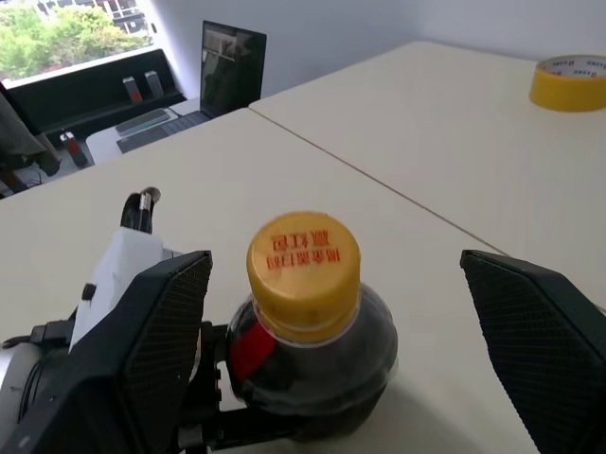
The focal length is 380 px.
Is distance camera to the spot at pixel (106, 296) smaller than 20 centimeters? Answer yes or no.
yes
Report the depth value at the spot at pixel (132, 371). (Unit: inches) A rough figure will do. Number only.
2
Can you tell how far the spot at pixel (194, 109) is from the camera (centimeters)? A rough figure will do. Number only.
93
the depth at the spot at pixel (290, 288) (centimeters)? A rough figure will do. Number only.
9
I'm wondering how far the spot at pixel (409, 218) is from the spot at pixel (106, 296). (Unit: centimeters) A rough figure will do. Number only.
27
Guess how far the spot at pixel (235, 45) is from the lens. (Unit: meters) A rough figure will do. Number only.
0.87
